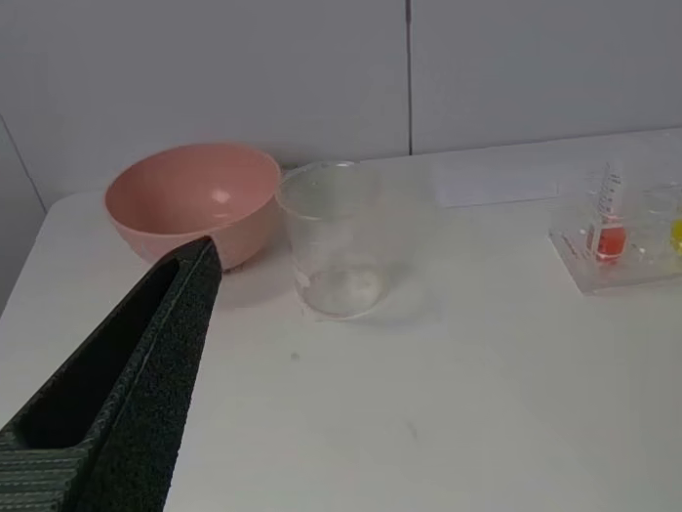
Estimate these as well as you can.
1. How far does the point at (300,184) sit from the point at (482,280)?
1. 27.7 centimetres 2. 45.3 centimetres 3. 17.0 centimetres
3
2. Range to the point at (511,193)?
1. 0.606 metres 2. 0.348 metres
1
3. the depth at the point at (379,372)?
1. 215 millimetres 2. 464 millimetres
2
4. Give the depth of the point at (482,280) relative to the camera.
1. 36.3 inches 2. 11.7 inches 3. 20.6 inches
3
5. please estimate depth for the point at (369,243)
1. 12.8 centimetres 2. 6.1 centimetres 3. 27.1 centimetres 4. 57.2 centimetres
4
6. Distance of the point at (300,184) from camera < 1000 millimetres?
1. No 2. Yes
2
